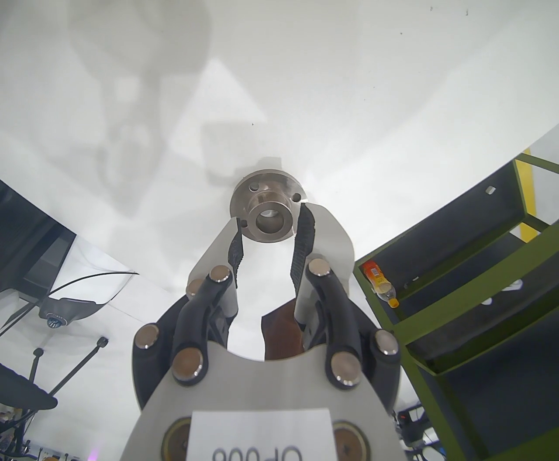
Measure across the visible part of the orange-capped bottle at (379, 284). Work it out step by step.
Real size ≈ 20.7 cm
Edges: (364, 263), (396, 307)
Apparent size = √((396 - 364)² + (307 - 263)²) = 54 px
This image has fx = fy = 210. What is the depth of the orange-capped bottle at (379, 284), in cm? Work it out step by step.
Depth = focal length · real size / apparent size = 210 · 20.7 / 54 = 80.5 cm
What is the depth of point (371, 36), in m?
0.109
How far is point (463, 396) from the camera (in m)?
0.642
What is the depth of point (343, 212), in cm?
16.6
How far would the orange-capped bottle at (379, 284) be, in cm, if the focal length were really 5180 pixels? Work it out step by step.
Depth = focal length · real size / apparent size = 5180 · 20.7 / 54 = 1985.7 cm
